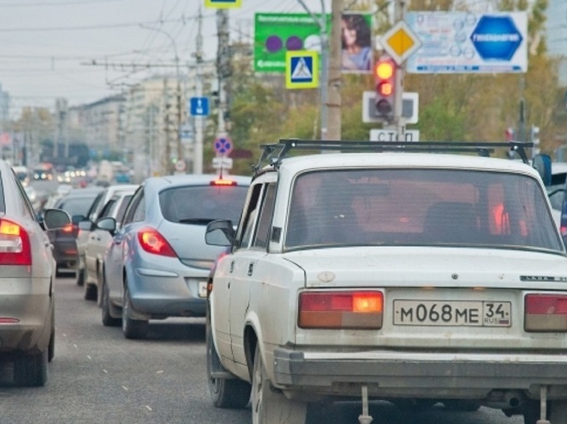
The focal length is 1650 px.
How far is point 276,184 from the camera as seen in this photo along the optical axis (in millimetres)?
8773

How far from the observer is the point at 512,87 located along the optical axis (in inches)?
2450

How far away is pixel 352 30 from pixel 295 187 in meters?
36.1

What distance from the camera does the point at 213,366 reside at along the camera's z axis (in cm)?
1025

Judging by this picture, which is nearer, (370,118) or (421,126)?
(370,118)

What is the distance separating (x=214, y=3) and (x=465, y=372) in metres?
31.3

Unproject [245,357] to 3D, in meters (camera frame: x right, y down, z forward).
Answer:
(-0.20, 0.77, 8.74)

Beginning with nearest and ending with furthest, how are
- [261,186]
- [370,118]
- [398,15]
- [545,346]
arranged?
[545,346] → [261,186] → [370,118] → [398,15]

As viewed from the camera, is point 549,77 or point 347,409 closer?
point 347,409

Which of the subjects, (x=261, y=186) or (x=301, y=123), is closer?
(x=261, y=186)

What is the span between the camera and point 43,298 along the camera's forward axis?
1066 cm

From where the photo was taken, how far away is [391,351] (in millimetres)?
7498

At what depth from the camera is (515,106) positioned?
6167 centimetres

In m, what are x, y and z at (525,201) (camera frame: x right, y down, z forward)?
(1.23, -0.05, 8.40)

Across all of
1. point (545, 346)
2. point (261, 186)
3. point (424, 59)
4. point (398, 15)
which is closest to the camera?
point (545, 346)

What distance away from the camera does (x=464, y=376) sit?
7458mm

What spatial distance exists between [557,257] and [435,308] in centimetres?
94

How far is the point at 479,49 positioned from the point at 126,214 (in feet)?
104

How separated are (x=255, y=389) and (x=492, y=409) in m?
2.41

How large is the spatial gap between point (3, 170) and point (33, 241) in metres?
0.91

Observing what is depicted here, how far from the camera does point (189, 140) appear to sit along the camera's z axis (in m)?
72.2

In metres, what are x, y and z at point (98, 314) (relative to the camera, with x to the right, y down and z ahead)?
(-2.14, 1.19, 19.09)

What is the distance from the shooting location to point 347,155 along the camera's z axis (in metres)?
8.61
